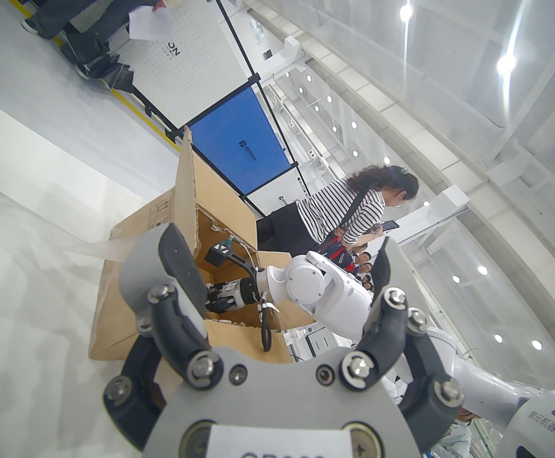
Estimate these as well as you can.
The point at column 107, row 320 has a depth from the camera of 27 cm.
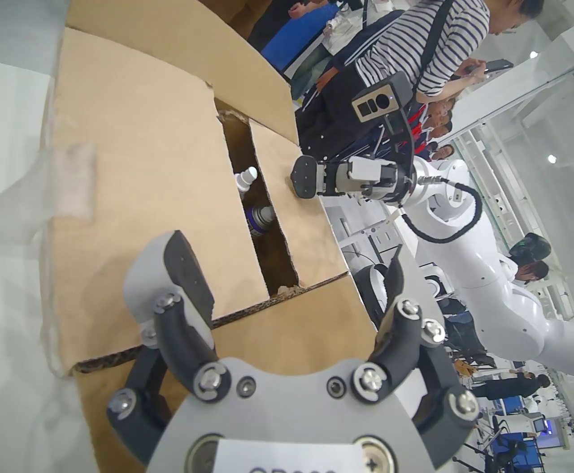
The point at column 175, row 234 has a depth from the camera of 10 cm.
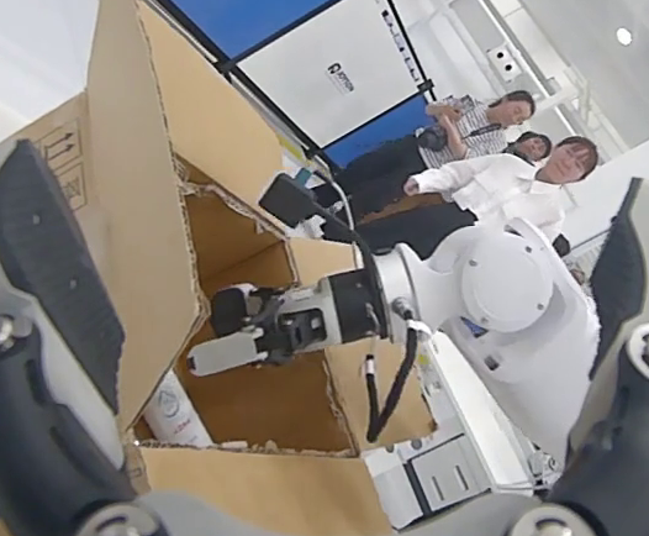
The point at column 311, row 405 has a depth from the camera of 58 cm.
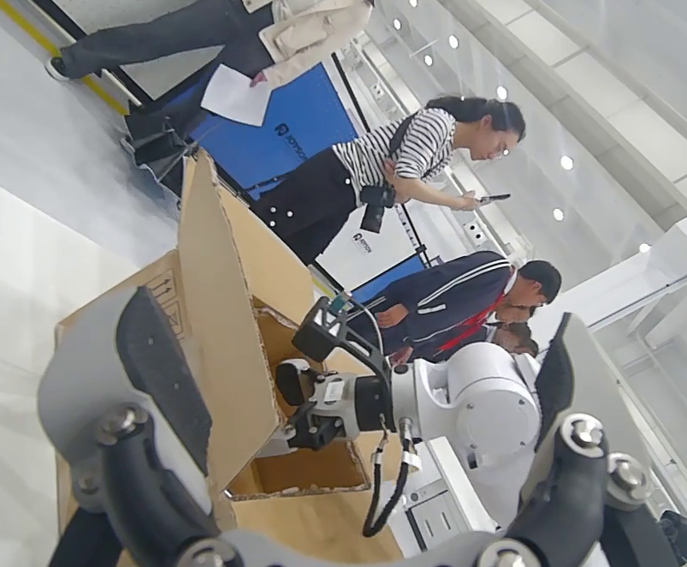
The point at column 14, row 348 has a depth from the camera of 37 cm.
